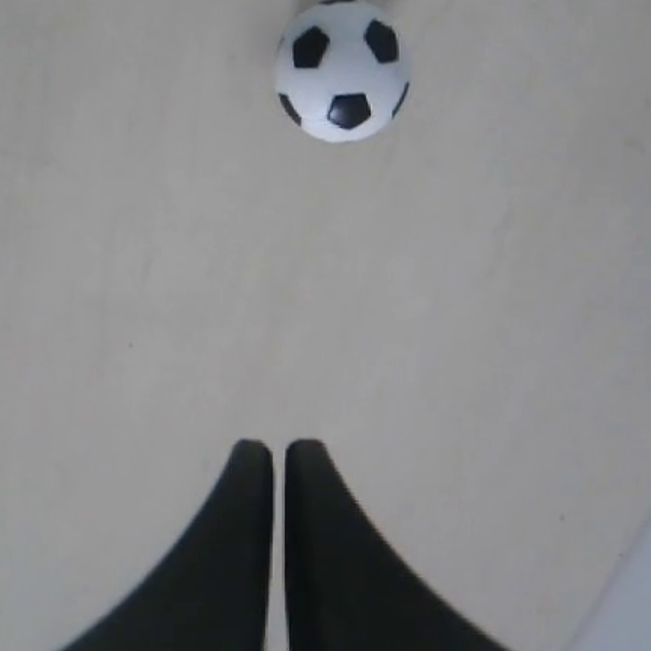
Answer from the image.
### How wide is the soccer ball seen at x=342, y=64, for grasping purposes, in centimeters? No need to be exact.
My estimate is 3 centimeters.

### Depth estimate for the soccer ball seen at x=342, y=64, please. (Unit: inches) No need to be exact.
The camera is 7 inches from the soccer ball seen at x=342, y=64.

